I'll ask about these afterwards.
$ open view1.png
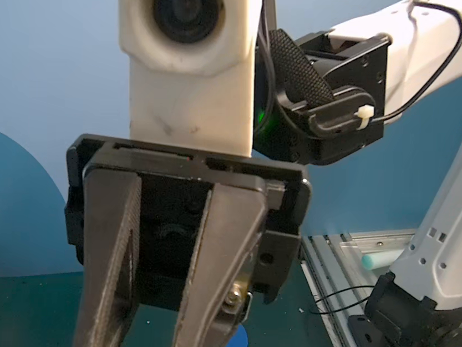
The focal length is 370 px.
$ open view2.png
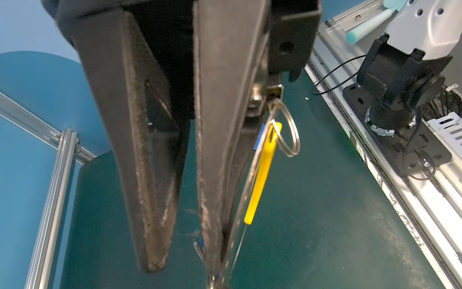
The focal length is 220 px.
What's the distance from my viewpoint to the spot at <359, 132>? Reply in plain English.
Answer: It's 44.1 cm away.
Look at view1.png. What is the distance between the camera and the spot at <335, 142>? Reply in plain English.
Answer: Around 25.3 cm.
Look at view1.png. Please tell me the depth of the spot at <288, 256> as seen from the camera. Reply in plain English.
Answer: Around 16.7 cm.
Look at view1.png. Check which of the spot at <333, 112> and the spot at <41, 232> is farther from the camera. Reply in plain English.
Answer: The spot at <41, 232>.
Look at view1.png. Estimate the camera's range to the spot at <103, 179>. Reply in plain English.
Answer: 14.8 cm from the camera.
